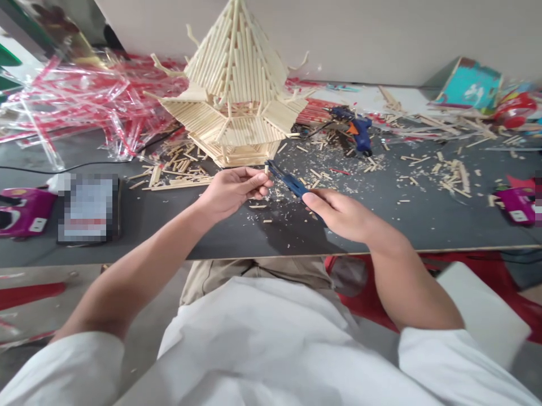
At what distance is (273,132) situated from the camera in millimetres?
279

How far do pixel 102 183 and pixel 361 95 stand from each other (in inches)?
26.91

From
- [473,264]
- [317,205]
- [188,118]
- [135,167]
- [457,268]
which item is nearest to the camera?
[317,205]

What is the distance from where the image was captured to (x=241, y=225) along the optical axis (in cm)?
31.7

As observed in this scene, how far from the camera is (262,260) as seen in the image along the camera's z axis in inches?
15.67

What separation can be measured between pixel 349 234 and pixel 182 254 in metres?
0.232

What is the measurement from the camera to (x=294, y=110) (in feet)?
1.018

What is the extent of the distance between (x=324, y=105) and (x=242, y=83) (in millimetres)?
288

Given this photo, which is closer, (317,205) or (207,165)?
(317,205)

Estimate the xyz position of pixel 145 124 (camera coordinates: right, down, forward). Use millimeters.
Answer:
(-268, -220, 361)

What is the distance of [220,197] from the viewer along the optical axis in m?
0.240

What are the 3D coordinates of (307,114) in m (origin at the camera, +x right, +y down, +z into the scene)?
(0.082, -0.273, 0.418)

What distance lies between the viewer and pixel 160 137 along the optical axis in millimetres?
359

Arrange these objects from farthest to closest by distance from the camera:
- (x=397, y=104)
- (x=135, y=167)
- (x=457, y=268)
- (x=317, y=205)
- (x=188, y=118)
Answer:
(x=397, y=104)
(x=457, y=268)
(x=135, y=167)
(x=188, y=118)
(x=317, y=205)

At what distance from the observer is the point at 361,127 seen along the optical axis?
39.7 centimetres

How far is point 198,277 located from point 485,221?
626 mm

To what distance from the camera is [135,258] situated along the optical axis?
0.224 meters

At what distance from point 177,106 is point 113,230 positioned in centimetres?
27.2

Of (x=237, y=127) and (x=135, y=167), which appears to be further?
(x=135, y=167)

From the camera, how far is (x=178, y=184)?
0.331m

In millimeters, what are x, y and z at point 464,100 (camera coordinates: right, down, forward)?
(531, -374, 526)

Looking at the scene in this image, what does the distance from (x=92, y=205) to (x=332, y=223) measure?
1.327ft

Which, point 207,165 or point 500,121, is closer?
point 207,165
